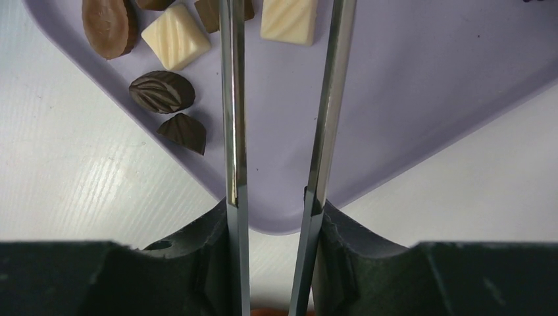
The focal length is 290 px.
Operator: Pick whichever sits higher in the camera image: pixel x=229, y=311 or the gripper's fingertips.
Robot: The gripper's fingertips.
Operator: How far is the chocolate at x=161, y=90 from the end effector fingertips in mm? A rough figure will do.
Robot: 85 millimeters.
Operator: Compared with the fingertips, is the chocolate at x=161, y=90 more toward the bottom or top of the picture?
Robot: Top.
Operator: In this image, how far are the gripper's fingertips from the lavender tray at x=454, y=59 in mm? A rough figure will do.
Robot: 115 millimeters.
